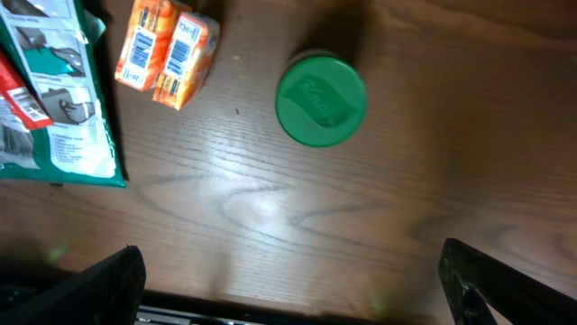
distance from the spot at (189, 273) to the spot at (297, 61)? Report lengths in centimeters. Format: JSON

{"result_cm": 31.7}

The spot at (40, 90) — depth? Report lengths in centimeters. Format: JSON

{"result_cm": 26.8}

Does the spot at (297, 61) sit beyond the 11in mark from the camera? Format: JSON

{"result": false}

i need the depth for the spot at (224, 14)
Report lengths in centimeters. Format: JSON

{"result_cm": 26.0}

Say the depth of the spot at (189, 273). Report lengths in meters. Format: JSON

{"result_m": 0.390}

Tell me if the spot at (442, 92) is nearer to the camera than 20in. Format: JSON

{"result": true}

